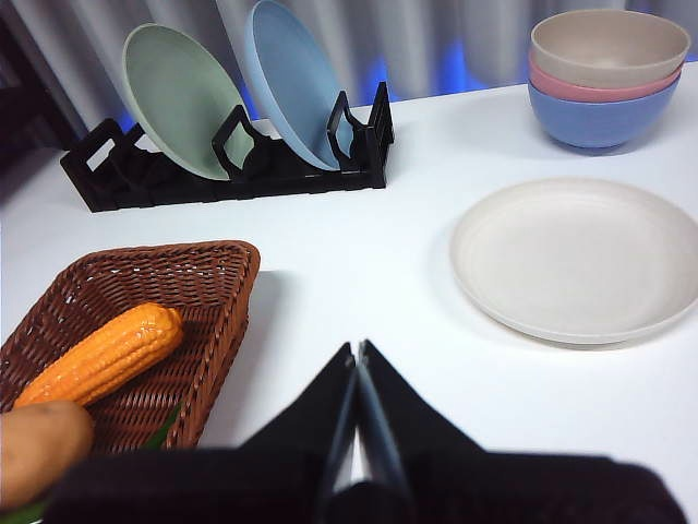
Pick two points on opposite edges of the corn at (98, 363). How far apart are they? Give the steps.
Physical span ≈ 4.7 cm
Opposite edges: (83, 339), (115, 390)
Apparent span = √((115 − 83)² + (390 − 339)²) = 60 px
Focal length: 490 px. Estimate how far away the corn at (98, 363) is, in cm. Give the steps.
Distance = focal length × physical span / apparent span = 490 × 4.7 / 60 = 38.4 cm
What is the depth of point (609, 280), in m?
0.405
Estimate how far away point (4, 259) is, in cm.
62.9
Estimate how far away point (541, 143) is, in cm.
58.9
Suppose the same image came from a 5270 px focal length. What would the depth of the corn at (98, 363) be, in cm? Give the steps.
Distance = focal length × physical span / apparent span = 5270 × 4.7 / 60 = 412.8 cm
